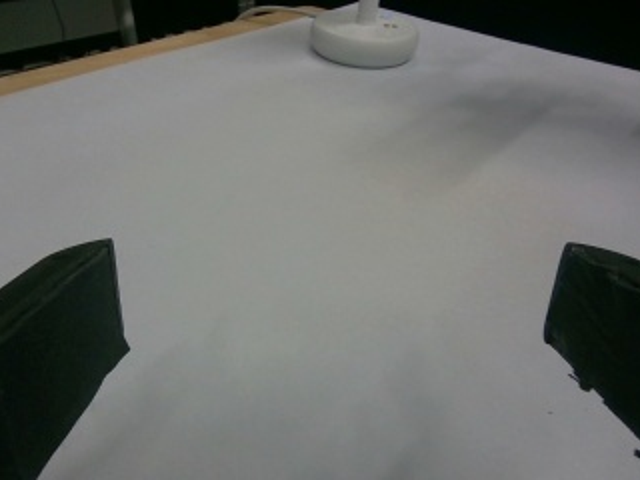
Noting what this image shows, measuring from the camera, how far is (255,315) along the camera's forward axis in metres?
0.20

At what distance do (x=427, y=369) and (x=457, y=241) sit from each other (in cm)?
9.3

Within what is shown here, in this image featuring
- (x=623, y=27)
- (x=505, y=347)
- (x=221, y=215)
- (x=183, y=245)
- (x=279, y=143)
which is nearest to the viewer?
(x=505, y=347)

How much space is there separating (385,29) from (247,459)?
44.7 centimetres

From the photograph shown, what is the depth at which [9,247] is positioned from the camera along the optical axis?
218 millimetres

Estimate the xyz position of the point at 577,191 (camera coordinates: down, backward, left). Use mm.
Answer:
(-34, -308, -176)

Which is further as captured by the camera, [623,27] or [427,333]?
[623,27]

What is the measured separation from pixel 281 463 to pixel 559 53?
590 mm

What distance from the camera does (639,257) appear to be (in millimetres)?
262

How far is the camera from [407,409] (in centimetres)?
17.3

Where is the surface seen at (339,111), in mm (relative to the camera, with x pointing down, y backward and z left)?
(-111, -375, -16)

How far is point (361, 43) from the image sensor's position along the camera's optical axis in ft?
1.44

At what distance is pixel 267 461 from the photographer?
152 millimetres

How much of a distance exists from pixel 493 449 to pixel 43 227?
24.4 centimetres

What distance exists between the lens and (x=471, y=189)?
298 millimetres

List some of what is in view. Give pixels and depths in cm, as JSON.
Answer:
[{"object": "lamp", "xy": [365, 39], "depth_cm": 43.8}]

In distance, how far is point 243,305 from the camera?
8.05 inches

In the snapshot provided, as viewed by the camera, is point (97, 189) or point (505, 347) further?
point (97, 189)
